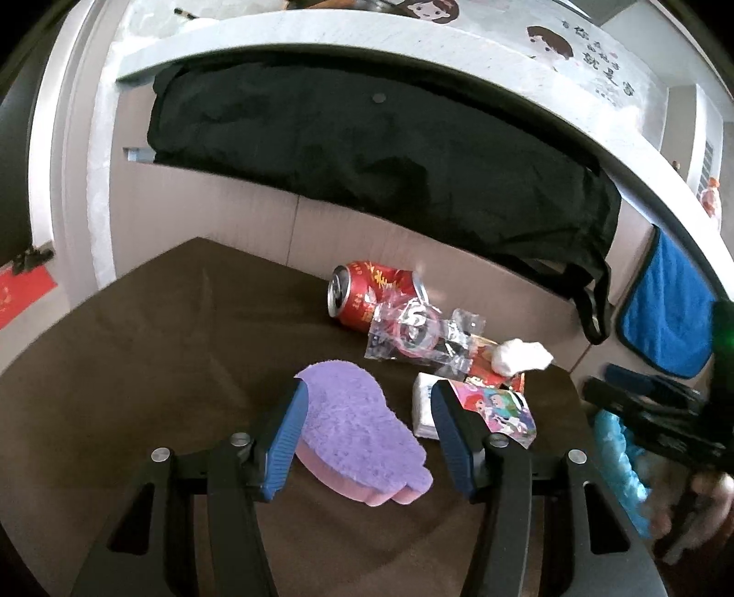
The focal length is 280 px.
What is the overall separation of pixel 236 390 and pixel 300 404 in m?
0.111

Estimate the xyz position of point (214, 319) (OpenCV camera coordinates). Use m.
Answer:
(-0.144, 0.009, 0.237)

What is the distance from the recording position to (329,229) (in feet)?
1.078

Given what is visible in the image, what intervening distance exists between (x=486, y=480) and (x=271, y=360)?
195mm

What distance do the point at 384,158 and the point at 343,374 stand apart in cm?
20.8

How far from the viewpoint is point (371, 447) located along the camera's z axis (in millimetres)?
148

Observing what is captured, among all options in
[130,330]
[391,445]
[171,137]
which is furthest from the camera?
[171,137]

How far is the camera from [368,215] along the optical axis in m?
0.310

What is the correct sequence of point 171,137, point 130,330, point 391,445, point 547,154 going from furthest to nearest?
point 171,137
point 547,154
point 130,330
point 391,445

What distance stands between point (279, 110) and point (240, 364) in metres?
0.276

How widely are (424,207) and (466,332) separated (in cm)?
13.4

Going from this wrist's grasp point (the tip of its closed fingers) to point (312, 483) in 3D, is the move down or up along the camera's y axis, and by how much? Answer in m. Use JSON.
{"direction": "down", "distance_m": 0.071}

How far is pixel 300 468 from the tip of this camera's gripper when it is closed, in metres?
0.080

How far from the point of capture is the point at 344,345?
263 mm

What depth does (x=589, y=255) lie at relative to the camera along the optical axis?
0.242 m

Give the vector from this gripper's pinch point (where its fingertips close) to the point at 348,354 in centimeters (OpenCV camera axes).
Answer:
(-1.7, 0.5, 12.3)

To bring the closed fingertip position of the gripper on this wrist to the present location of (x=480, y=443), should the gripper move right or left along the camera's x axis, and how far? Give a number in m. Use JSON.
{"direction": "right", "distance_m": 0.034}

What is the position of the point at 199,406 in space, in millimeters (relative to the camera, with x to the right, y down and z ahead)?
(-117, 67, 163)

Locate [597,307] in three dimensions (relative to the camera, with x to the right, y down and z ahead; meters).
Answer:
(0.280, -0.003, 0.260)

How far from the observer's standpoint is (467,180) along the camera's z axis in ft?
0.825

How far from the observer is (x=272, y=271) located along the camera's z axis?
335 millimetres

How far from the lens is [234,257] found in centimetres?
33.8

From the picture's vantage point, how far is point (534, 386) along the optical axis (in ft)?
0.941

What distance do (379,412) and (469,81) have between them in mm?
313

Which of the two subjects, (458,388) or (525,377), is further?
(525,377)

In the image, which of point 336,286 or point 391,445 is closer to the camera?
point 391,445

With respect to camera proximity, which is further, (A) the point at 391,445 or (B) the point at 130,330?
(B) the point at 130,330
